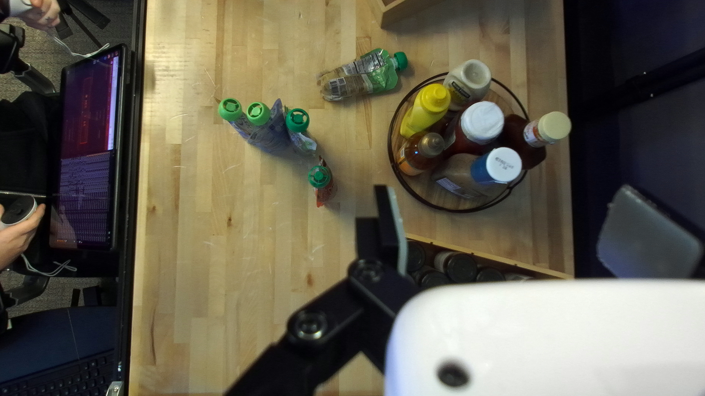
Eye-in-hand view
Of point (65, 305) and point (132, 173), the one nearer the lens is point (132, 173).
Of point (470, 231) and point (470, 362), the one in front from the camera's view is point (470, 362).
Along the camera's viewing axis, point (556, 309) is 8.3 centimeters out.
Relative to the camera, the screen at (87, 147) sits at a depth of 71.1 centimeters.
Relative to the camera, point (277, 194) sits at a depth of 68.0 centimeters.
